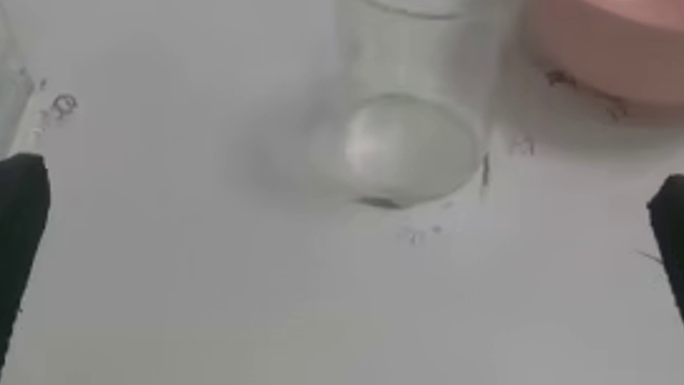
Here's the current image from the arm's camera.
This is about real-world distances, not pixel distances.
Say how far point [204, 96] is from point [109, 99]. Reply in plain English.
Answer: The distance of point [204, 96] from point [109, 99] is about 5.0 cm.
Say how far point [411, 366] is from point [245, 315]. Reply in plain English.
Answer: The distance of point [411, 366] from point [245, 315] is about 7.1 cm.
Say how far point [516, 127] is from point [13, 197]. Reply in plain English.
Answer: The distance of point [516, 127] from point [13, 197] is about 33.5 cm.
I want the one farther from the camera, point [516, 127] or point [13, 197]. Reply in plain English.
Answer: When point [516, 127] and point [13, 197] are compared by camera distance, the farther is point [516, 127].
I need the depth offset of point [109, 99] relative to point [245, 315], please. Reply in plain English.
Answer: Point [109, 99] is farther from the camera than point [245, 315] by 8.4 cm.
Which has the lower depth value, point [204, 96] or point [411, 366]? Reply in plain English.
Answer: Depth-wise, of point [204, 96] and point [411, 366], the nearer is point [411, 366].
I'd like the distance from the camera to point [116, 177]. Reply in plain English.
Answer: Measured from the camera, point [116, 177] is 38.5 cm away.
